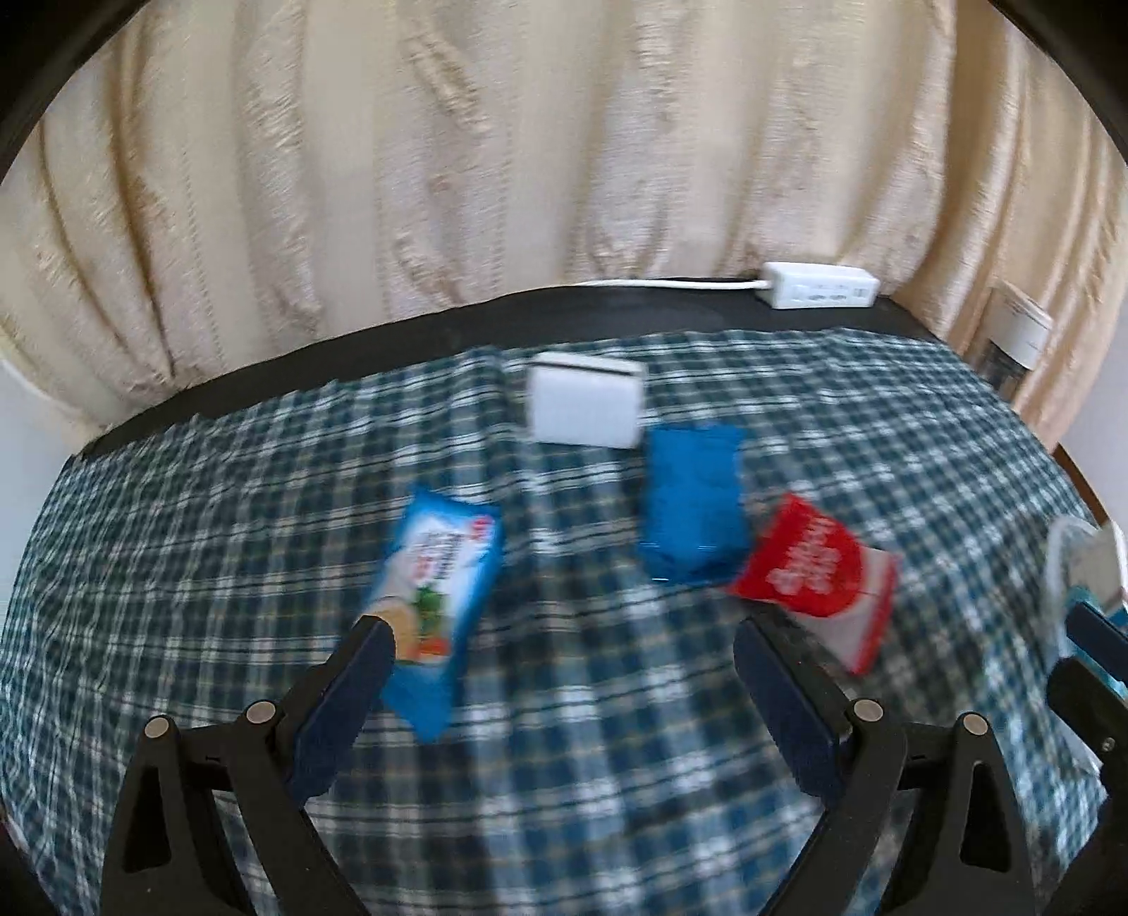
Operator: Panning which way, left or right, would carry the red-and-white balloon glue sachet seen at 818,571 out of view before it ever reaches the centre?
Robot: Left
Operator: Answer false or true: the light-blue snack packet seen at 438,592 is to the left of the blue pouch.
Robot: True
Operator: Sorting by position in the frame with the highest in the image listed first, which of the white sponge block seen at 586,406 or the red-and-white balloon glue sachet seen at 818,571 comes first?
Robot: The white sponge block
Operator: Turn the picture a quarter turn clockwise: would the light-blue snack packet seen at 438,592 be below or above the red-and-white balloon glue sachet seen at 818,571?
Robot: Above
